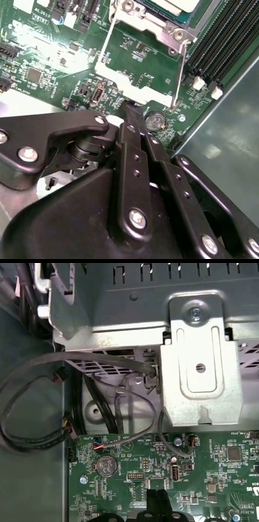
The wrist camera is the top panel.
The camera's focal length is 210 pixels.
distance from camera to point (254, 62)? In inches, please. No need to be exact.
~7 in.
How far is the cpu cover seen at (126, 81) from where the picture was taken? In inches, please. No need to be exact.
~6 in.
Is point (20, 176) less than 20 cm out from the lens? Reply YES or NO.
YES.
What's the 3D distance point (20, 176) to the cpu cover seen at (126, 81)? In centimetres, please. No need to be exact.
~9 cm.
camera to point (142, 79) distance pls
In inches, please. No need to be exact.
~8 in.
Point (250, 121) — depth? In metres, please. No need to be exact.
~0.17 m.
